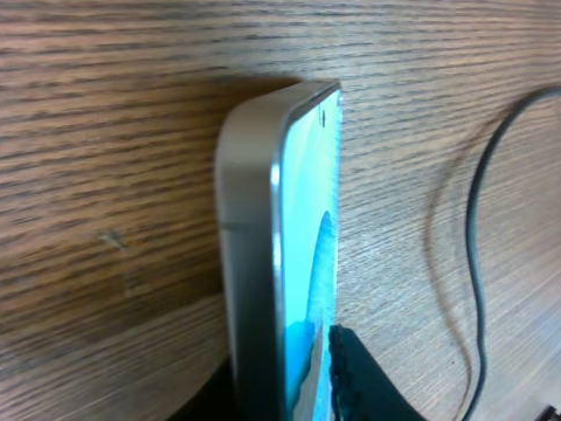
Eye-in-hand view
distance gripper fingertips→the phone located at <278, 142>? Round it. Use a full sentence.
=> The gap from the gripper tips to the phone located at <278, 142> is around 0.07 metres.
